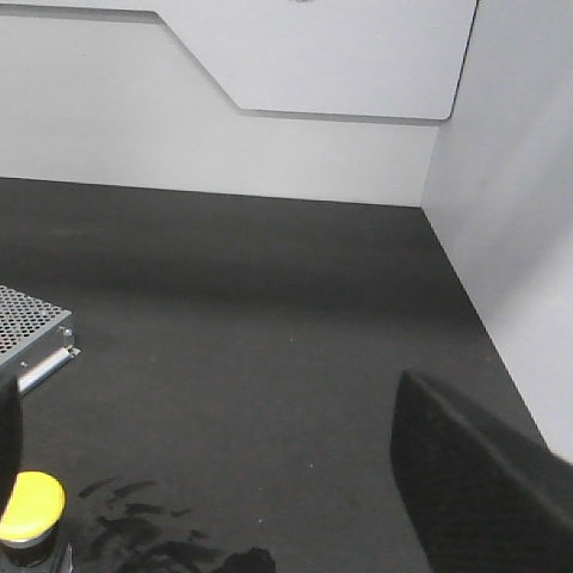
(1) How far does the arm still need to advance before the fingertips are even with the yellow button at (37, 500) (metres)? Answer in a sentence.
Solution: To be level with the yellow button at (37, 500), the gripper must still advance 0.132 m.
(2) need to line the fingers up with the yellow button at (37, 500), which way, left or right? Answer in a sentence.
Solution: To reach the yellow button at (37, 500), the hand has to go left.
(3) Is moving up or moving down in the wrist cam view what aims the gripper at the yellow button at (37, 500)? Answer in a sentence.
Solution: Going by the hand-eye camera, the hand must shift toward the yellow button at (37, 500) down.
